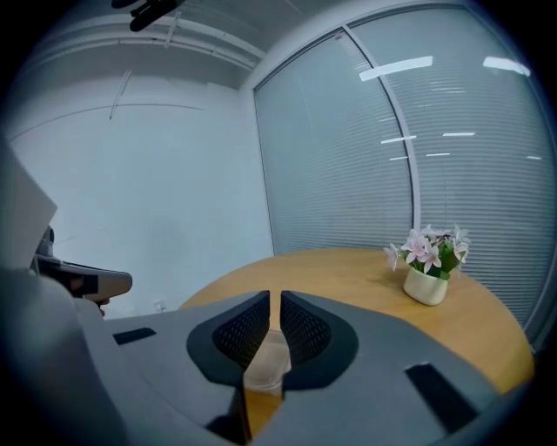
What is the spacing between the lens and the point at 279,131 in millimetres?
904

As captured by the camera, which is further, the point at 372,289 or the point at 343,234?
the point at 343,234

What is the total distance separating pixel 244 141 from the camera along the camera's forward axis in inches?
46.19

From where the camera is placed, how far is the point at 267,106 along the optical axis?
3.029 ft

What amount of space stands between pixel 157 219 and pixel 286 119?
3.923 ft

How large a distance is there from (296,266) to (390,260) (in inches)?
14.30

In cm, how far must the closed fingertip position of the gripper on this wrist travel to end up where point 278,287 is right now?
33.8

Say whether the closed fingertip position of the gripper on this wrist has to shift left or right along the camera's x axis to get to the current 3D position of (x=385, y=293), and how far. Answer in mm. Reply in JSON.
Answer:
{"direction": "right", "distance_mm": 301}

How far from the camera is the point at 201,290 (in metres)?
0.409

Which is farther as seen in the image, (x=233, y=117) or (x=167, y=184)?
(x=233, y=117)

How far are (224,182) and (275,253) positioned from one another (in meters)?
0.782

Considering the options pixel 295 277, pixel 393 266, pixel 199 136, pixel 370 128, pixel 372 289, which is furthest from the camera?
pixel 199 136

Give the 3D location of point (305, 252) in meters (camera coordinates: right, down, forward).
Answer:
(0.145, 0.156, 0.716)

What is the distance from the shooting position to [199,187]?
93.9 cm

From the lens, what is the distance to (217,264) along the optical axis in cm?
103.4

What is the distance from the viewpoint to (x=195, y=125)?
0.862 meters

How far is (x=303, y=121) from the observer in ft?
2.494

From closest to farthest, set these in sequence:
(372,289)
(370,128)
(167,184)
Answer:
(372,289), (370,128), (167,184)

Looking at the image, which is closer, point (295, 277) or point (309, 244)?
point (295, 277)

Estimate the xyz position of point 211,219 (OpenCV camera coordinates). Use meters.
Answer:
(-0.551, -0.042, 1.010)

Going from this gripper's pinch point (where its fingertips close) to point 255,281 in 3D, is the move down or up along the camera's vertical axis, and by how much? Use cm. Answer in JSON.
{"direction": "down", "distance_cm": 16.0}

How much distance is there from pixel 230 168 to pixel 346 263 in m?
1.158

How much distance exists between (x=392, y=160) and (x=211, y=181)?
1.236m

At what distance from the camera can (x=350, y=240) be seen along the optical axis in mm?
725

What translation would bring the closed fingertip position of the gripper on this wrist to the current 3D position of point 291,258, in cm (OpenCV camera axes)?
(7.2, 12.0, 54.5)

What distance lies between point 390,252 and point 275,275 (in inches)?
15.46

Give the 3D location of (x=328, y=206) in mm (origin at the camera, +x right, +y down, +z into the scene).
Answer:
(307, -108, 782)
